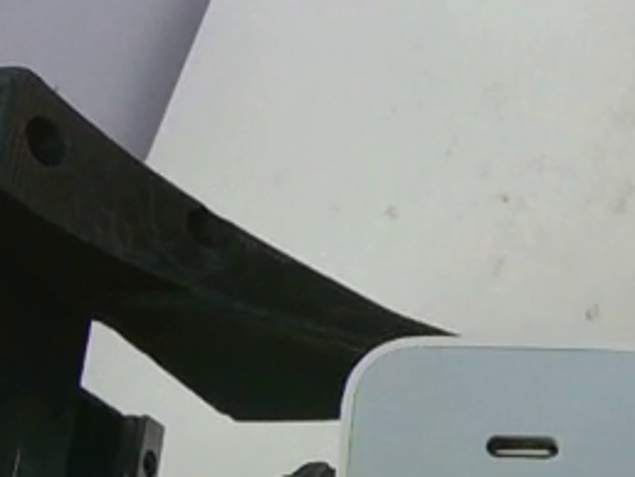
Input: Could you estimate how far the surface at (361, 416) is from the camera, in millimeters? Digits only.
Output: 124
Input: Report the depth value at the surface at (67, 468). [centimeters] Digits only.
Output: 21.5
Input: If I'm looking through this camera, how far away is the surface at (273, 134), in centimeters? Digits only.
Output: 63.2
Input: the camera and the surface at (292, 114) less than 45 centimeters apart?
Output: No.
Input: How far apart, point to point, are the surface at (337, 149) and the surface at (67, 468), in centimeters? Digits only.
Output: 38.8
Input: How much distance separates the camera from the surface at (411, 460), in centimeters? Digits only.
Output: 12.1
